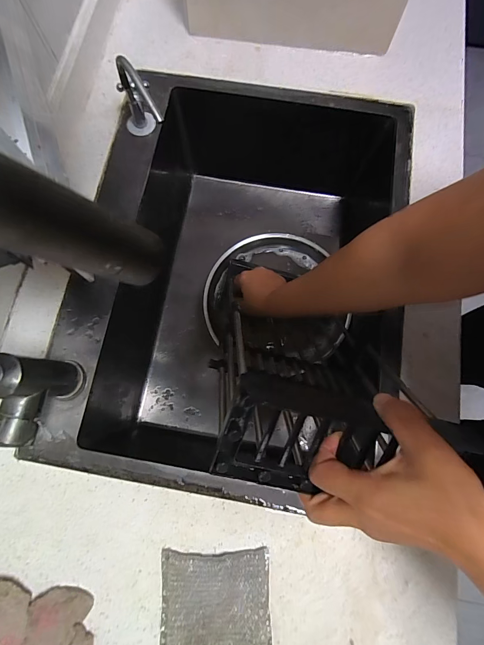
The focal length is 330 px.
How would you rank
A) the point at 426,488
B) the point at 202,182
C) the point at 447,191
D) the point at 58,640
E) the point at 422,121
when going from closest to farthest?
the point at 426,488 → the point at 447,191 → the point at 58,640 → the point at 422,121 → the point at 202,182

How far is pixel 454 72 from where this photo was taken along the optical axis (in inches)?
20.12

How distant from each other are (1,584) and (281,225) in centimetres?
68.0

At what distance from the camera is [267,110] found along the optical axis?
52.8cm

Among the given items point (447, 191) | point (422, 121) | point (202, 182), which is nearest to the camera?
point (447, 191)

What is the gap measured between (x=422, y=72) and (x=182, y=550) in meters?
0.732

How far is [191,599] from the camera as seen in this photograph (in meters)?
0.343

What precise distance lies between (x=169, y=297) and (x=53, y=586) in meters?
0.439

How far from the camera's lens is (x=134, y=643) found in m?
0.342

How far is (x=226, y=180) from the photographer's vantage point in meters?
0.687

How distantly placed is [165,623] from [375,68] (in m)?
0.771

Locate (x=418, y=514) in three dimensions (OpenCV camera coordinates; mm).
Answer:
(110, 120, 216)

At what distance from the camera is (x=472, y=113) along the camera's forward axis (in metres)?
1.261

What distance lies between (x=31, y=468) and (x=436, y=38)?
0.829 meters

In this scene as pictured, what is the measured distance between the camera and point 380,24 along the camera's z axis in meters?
0.513

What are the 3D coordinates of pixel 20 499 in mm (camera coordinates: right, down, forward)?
(-251, 200, 375)

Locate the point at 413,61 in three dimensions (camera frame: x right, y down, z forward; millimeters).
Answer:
(263, -403, 508)

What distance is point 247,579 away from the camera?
0.349m

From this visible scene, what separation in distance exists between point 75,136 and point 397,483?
0.576 m

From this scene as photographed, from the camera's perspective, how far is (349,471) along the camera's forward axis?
0.789 feet

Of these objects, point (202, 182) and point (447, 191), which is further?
point (202, 182)

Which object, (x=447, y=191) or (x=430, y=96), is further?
(x=430, y=96)

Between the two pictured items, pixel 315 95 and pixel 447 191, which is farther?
pixel 315 95
